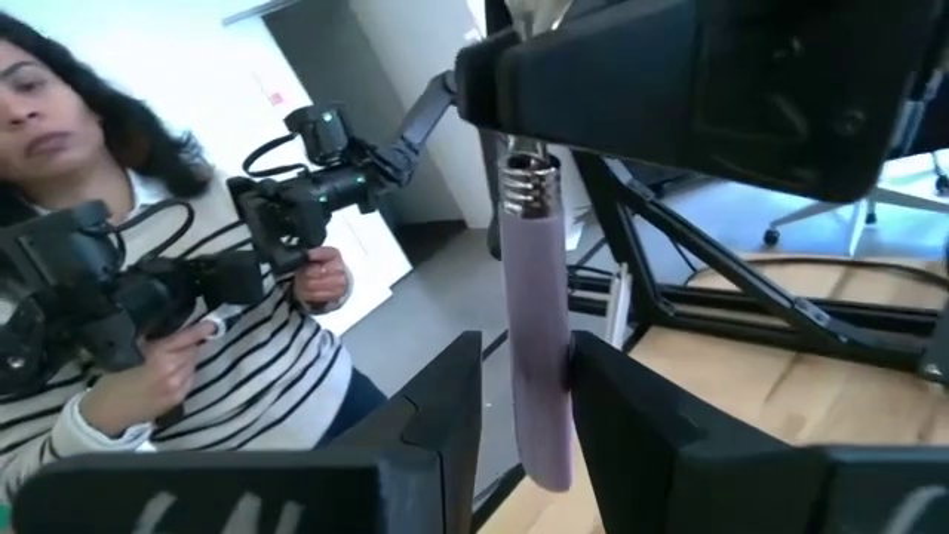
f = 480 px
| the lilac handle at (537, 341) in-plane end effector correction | right by 0.1 cm / up by 0.9 cm |
